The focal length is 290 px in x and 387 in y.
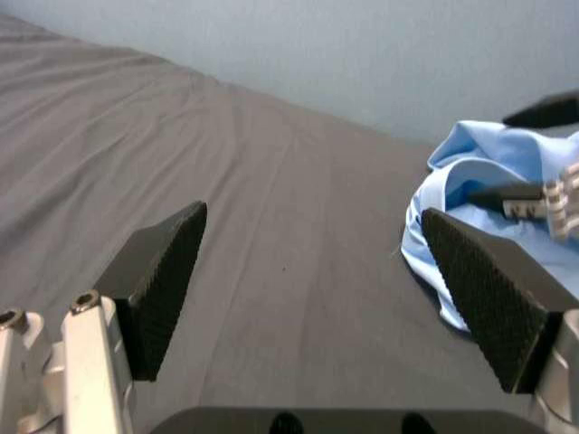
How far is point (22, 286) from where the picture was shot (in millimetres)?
246

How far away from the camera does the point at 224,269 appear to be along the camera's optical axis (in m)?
0.29

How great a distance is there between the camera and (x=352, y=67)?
2.103 feet

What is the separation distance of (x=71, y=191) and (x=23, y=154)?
0.09 meters

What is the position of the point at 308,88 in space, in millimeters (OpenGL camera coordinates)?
(48, 228, -677)

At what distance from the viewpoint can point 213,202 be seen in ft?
1.16

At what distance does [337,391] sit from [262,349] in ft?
0.22

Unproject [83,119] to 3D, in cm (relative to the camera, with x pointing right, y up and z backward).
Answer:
(-29.8, 10.9, -42.4)

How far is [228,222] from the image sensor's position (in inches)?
13.21

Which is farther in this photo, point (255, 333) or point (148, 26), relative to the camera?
point (148, 26)

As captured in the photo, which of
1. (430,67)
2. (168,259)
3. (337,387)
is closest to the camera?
(168,259)

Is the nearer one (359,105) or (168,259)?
(168,259)

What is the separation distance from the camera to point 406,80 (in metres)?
0.63

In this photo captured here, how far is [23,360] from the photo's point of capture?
0.07 meters

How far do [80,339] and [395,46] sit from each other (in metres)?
0.67

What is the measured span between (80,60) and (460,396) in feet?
2.35

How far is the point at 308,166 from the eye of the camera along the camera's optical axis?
1.441 ft
